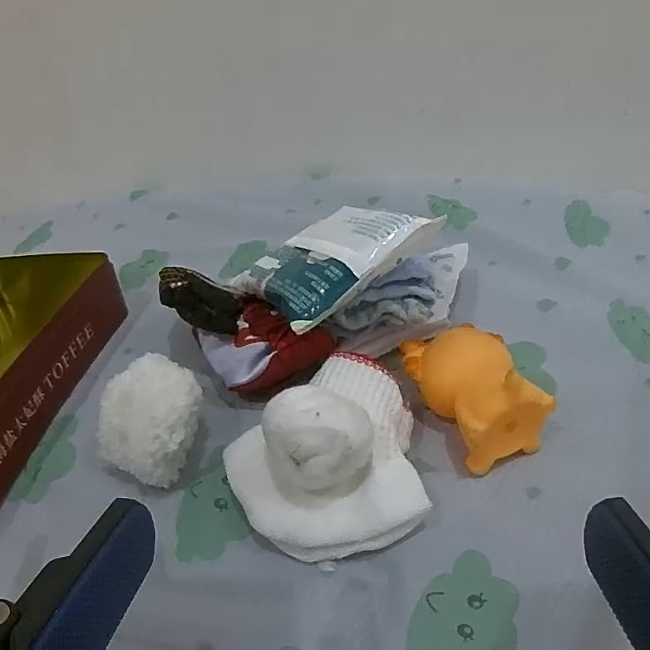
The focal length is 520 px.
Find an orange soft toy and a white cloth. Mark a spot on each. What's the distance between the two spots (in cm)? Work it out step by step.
Orange soft toy: at (466, 376), depth ≈ 24.2 cm
White cloth: at (323, 480), depth ≈ 19.4 cm
Gap across the image ≈ 7.4 cm
Depth gap = 24.2 - 19.4 = 4.8 cm
Total distance = √(gap across the image² + depth gap²) = √(7.4² + 4.8²) = 8.8 cm
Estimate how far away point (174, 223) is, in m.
0.471
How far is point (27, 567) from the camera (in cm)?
20.1
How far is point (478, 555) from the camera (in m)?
0.206
